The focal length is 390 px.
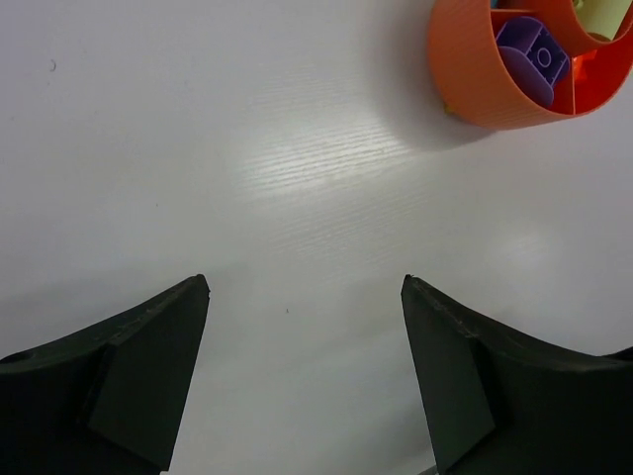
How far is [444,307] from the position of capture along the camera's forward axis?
107 millimetres

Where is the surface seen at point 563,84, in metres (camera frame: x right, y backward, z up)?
(0.183, -0.288, 0.115)

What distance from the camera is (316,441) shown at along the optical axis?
34.6 cm

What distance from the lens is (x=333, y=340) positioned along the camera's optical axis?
1.125ft

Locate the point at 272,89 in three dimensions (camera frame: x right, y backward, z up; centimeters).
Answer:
(-3.8, -30.8, 11.8)

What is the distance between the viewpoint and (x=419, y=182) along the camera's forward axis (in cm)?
35.7

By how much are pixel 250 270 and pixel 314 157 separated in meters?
0.107

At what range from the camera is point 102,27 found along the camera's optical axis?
0.878ft

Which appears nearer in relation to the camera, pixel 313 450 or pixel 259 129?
pixel 259 129

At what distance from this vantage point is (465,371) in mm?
86

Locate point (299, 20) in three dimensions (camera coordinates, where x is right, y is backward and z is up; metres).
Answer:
(-0.017, -0.310, 0.175)

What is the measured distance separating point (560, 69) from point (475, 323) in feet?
0.854

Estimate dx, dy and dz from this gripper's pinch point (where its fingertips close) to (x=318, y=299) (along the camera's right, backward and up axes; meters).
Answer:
(0.006, -0.186, -0.034)

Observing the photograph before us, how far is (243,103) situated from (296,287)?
6.07 inches

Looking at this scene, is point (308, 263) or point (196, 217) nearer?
point (196, 217)

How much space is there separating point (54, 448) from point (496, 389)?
8.0 cm

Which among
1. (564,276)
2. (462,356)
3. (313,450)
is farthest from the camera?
(564,276)

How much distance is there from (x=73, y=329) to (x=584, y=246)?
0.501 metres

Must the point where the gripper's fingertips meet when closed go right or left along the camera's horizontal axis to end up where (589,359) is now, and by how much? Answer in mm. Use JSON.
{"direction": "right", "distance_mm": 57}

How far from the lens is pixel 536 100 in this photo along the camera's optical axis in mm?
279

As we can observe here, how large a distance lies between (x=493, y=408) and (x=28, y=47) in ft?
1.088

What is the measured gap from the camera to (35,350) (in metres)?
0.080

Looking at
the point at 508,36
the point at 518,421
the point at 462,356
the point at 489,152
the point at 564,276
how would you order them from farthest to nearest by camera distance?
the point at 564,276 > the point at 489,152 > the point at 508,36 > the point at 462,356 > the point at 518,421

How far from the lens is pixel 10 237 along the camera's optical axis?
0.855 ft

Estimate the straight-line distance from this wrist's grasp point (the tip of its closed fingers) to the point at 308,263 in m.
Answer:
0.180

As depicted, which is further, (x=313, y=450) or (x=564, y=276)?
(x=564, y=276)

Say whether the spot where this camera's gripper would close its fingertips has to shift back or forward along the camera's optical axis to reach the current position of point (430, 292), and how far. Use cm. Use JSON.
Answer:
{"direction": "back", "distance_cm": 2.8}
